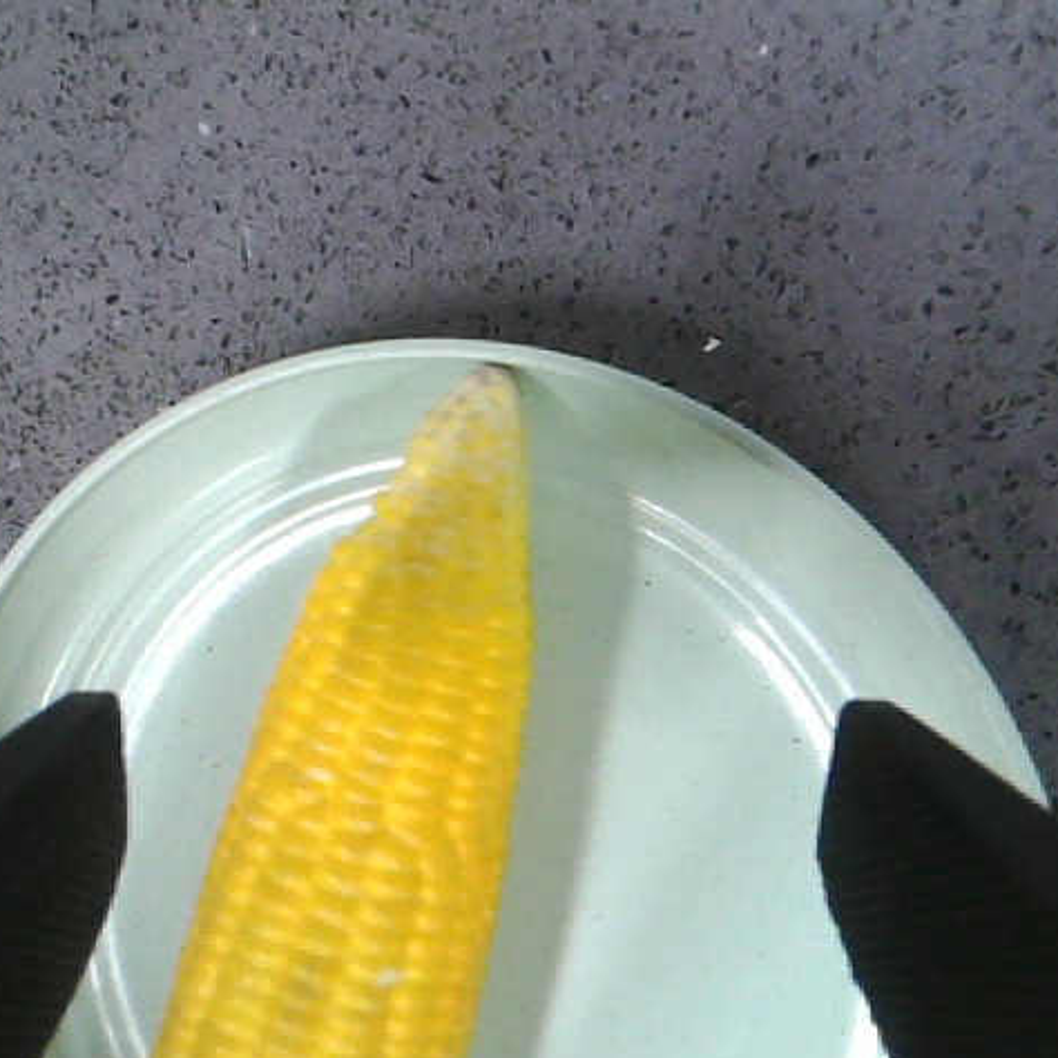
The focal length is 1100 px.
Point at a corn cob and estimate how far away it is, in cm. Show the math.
Position in the image: (342, 927)
Edge pixels: (266, 701), (517, 773)
Span in the image = sqrt((517 - 266)^2 + (773 - 701)^2) = 261 px
True span: about 4.0 cm
Depth = focal length * true span / span in the image = 1100 * 4.0 / 261 = 16.9 cm
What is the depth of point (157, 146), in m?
0.23
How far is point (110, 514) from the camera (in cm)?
20.1
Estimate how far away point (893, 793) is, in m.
0.10
